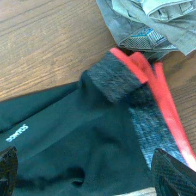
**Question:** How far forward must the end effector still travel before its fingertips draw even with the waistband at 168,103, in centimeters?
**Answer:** 10.9 cm

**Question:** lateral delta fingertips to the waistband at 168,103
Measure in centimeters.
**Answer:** right 9.5 cm

